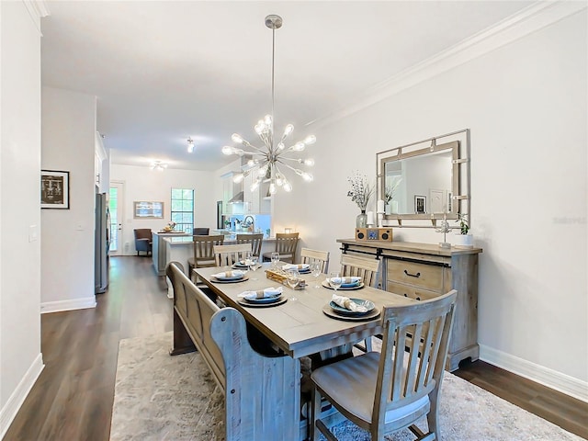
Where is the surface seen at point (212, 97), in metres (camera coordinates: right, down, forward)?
(-1.10, -1.66, 4.13)

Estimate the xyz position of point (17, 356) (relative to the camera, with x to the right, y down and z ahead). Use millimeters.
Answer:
(-1868, 923, 2068)

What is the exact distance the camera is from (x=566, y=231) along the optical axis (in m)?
2.24

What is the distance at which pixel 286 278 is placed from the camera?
92.7 inches

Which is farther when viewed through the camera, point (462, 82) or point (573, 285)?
point (462, 82)

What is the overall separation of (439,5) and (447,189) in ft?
5.11

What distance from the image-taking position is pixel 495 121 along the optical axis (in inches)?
104

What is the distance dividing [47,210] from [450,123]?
492 cm

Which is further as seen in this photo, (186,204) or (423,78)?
(186,204)

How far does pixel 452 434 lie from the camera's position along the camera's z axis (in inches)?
70.5

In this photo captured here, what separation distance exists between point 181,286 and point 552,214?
2.88 metres

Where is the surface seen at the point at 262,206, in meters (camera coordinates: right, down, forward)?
(-0.72, -0.32, 6.97)

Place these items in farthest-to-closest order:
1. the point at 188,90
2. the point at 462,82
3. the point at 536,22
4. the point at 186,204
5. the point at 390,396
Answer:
the point at 186,204 → the point at 188,90 → the point at 462,82 → the point at 536,22 → the point at 390,396

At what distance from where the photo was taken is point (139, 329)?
345cm

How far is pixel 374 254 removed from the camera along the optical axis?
330 cm

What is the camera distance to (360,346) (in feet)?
9.07

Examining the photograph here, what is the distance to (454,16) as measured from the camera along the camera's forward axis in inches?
95.6

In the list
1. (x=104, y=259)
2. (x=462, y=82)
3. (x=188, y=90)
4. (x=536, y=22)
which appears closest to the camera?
(x=536, y=22)

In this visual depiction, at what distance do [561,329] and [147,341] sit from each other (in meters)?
3.60

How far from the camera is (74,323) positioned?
3.56 meters

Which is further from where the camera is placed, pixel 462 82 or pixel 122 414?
pixel 462 82

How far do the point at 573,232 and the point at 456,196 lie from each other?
924mm

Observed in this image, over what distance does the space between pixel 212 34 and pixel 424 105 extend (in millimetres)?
2237
